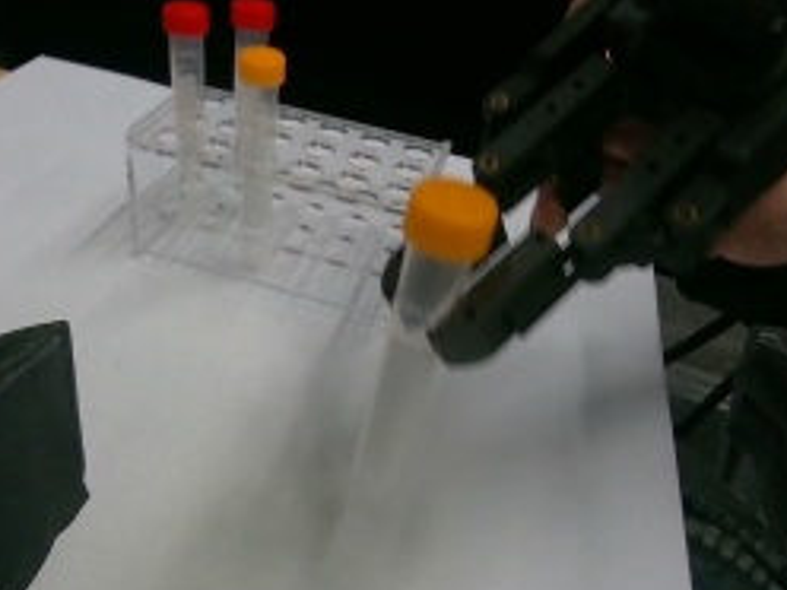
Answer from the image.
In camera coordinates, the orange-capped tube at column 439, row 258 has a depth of 16 cm.
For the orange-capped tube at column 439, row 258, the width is 2 cm.
